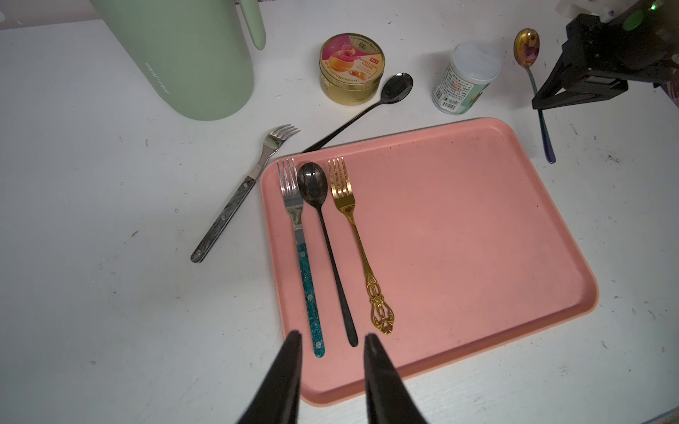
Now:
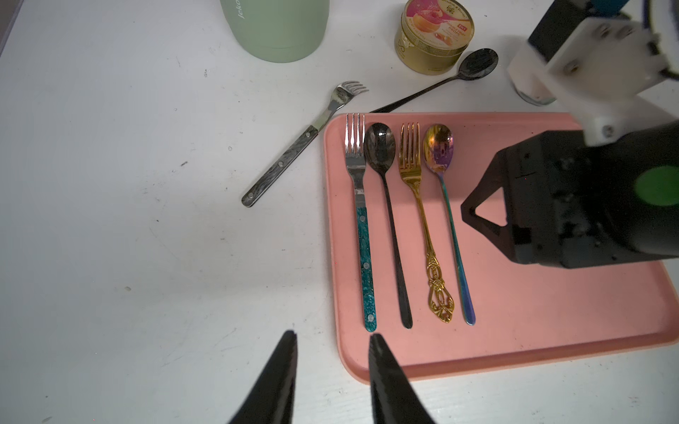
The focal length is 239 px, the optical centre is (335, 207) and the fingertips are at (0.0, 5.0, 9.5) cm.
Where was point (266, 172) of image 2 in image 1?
[211, 227]
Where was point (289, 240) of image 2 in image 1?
[239, 286]
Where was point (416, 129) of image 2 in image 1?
[342, 162]
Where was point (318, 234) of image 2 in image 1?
[265, 275]
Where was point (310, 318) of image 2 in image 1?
[265, 355]
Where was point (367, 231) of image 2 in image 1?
[309, 265]
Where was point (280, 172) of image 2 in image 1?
[223, 225]
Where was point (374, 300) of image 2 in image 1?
[320, 328]
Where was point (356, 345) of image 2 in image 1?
[309, 372]
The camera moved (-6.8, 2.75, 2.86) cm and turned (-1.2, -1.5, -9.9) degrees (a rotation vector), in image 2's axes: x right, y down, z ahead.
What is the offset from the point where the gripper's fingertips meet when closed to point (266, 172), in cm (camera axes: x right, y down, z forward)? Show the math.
In image 1: (211, 227)
Lens distortion: small
With the camera's turn undone = (211, 227) rotated by (1.2, 1.5, 9.9) degrees = (218, 201)
Shift in x = 218 - 266 = -48 px
Pixels from centre = 218 - 335 = -117 px
Depth = (focal length · move right - pixels from centre · move ahead) / shift = (239 · (-6.8) - (-117) · 2.86) / (-48) = (-1625.2 - (-334.62)) / (-48) = -1290.58 / (-48) = 26.9 cm
Right of the camera ≈ -7.7 cm
Down from the camera ≈ -3.7 cm
From the fingertips = (right, down, depth) - fingertips = (-7.7, -3.7, 26.9) - (0.0, 5.0, 9.5) = (-7.7, -8.7, 17.4) cm
Between the fingers? no
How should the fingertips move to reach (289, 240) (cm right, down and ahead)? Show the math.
In image 1: (239, 286)
Lens distortion: small
With the camera's turn undone = (239, 286) rotated by (1.2, 1.5, 9.9) degrees = (235, 263)
Shift in x = 235 - 289 = -54 px
Pixels from centre = 235 - 335 = -100 px
Depth = (focal length · move right - pixels from centre · move ahead) / shift = (239 · (-6.8) - (-100) · 2.86) / (-54) = (-1625.2 - (-286)) / (-54) = -1339.2 / (-54) = 24.8 cm
Right of the camera = (x - centre x) · depth / focal length = (289 - 335) · 24.8 / 239 = -4.8 cm
Down from the camera = (y - centre y) · depth / focal length = (240 - 207) · 24.8 / 239 = 3.4 cm
From the fingertips = (right, down, depth) - fingertips = (-4.8, 3.4, 24.8) - (0.0, 5.0, 9.5) = (-4.8, -1.6, 15.3) cm
Between the fingers? no
